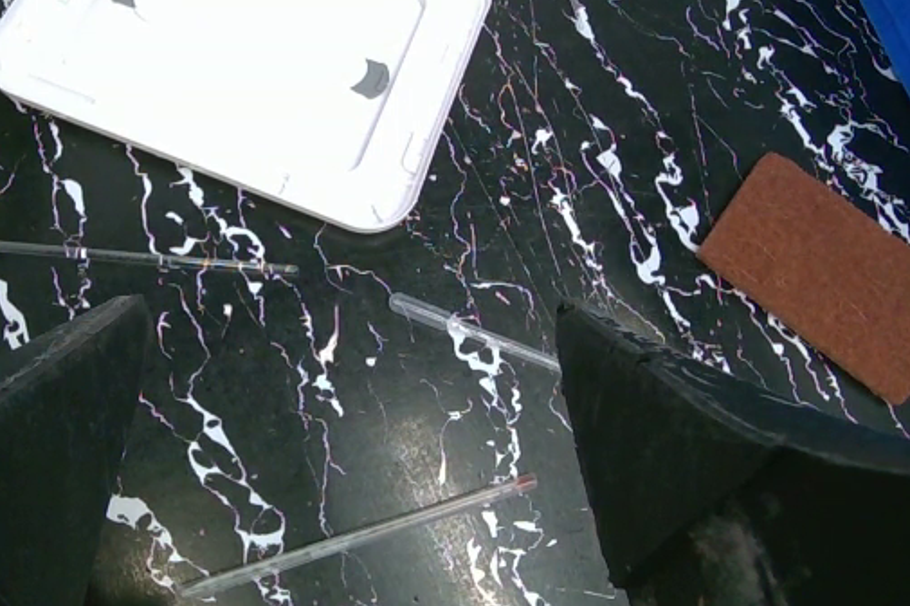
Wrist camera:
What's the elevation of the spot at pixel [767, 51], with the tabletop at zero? Relative to the tabletop, the height of the spot at pixel [767, 51] is 0.000 metres.
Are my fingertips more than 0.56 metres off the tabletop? no
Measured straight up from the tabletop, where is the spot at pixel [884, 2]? Measured up from the tabletop, the spot at pixel [884, 2] is at 0.020 metres.
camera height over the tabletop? The lens's height over the tabletop is 0.417 metres.
